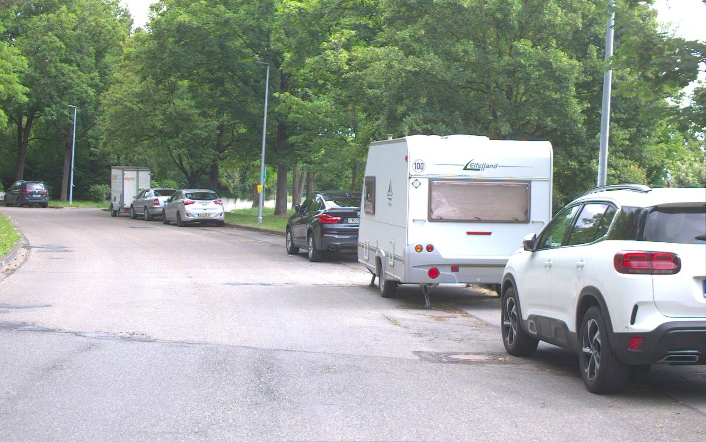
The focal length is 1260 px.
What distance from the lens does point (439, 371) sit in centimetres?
1153

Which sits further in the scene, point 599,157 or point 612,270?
point 599,157

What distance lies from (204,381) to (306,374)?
3.21ft

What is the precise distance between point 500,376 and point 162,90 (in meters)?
48.3

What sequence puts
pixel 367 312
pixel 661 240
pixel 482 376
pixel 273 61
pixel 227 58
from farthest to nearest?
pixel 273 61
pixel 227 58
pixel 367 312
pixel 482 376
pixel 661 240

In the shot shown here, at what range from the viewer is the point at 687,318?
9.48 meters

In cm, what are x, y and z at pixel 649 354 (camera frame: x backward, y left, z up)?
(-963, -229, -104)

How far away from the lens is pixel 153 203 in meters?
56.3

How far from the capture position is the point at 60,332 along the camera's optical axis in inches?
563

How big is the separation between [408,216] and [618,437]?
1020 cm

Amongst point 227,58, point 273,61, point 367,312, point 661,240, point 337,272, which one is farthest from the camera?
point 273,61

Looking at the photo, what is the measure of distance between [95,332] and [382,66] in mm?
19126

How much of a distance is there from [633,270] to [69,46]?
230 feet

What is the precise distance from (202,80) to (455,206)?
38.2 m

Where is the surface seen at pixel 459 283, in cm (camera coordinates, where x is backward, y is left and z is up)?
(-1783, -154, -93)

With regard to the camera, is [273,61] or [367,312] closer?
[367,312]

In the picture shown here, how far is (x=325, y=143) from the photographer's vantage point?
136ft

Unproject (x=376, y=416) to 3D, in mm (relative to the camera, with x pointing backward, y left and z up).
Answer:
(-9185, -187, -1448)

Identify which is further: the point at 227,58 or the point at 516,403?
the point at 227,58

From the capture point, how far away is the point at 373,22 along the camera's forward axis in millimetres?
33881

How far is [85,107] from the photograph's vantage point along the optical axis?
257ft

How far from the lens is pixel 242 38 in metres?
51.2

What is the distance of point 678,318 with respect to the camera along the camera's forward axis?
9.48 meters
